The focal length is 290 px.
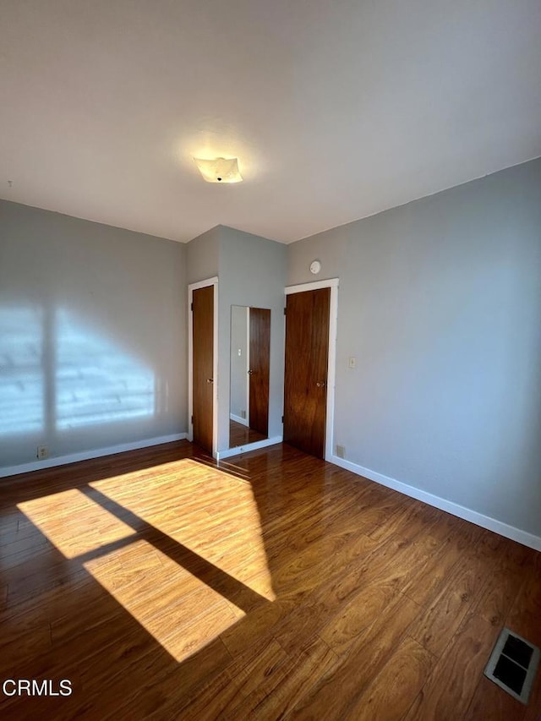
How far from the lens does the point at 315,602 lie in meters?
1.57

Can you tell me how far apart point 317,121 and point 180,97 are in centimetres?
74

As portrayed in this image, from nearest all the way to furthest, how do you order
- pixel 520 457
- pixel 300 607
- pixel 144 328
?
pixel 300 607, pixel 520 457, pixel 144 328

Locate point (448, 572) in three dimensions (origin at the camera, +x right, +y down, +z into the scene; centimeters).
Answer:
(111, 133, 180)

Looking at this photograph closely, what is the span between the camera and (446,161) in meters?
1.97

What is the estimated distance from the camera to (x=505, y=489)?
6.92 ft

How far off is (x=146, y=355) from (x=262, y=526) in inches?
96.6

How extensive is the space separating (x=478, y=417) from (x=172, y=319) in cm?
344

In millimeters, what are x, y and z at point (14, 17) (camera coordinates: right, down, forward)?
(-994, -1334, 1119)

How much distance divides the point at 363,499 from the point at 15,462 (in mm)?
3388

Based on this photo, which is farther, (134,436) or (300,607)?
(134,436)

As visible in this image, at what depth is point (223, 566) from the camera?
1793 mm

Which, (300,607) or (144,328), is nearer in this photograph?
(300,607)

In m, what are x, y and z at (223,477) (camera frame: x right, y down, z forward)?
(-0.48, 1.19, 2.94)

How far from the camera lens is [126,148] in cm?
189

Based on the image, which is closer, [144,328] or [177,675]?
[177,675]

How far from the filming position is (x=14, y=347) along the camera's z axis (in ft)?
9.09

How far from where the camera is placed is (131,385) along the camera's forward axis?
351 centimetres

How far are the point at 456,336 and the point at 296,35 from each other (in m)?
2.12

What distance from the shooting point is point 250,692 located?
45.8 inches

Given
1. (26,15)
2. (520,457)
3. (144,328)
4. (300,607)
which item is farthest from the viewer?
(144,328)

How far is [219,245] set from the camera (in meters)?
3.17

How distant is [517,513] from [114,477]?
11.2 feet
